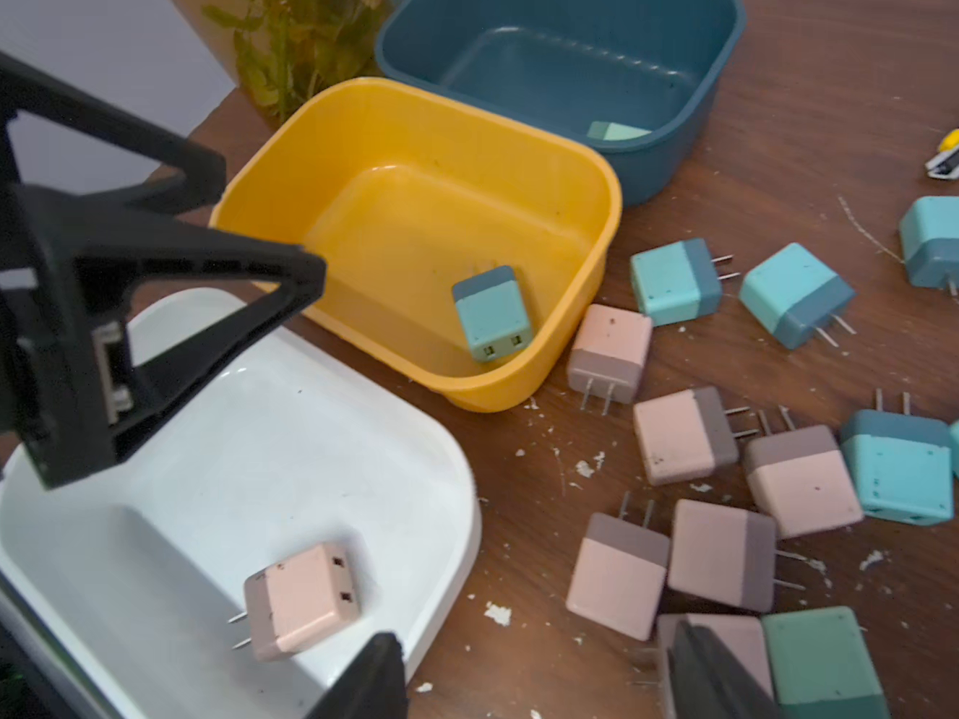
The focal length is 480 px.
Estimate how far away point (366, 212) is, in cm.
40.2
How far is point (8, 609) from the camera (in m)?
0.302
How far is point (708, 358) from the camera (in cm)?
31.2
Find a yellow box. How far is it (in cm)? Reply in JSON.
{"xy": [426, 191], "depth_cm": 39.8}
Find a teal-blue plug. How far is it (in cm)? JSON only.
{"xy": [956, 251], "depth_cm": 28.9}
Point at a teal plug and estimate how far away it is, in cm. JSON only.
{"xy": [488, 300], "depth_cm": 31.1}
